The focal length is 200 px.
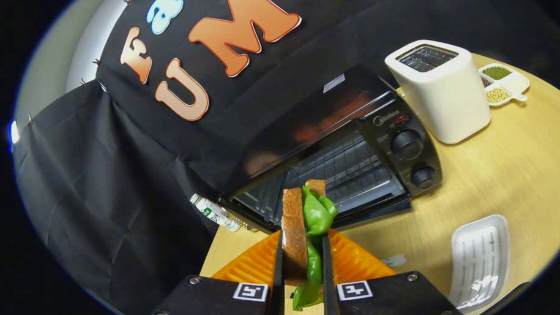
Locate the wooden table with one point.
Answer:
(518,166)

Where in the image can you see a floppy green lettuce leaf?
(317,214)

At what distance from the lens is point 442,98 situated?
200 millimetres

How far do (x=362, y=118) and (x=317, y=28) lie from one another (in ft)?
1.62

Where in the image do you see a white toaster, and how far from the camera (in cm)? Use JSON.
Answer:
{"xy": [442, 92], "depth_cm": 19.5}

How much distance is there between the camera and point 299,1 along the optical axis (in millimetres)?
420

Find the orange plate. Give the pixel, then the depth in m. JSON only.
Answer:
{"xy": [249, 267], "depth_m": 0.091}

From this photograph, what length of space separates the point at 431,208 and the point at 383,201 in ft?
0.26

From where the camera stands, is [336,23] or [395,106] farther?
[336,23]

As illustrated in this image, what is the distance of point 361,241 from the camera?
0.28m

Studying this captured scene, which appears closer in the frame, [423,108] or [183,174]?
[423,108]

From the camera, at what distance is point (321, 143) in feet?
0.73

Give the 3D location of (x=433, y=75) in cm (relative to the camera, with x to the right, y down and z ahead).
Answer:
(20.7, -12.9, 19.1)

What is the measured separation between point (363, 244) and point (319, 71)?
0.56 meters

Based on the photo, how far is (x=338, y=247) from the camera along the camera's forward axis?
0.356ft

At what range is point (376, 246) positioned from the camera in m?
0.25

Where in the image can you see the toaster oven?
(335,154)

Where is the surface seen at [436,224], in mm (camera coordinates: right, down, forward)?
(211, 112, 200)

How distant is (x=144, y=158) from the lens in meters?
0.93

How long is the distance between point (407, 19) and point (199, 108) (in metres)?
0.86

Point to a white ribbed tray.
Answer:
[478,258]

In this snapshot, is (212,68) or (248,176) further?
(212,68)

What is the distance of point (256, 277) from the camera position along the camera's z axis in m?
0.08
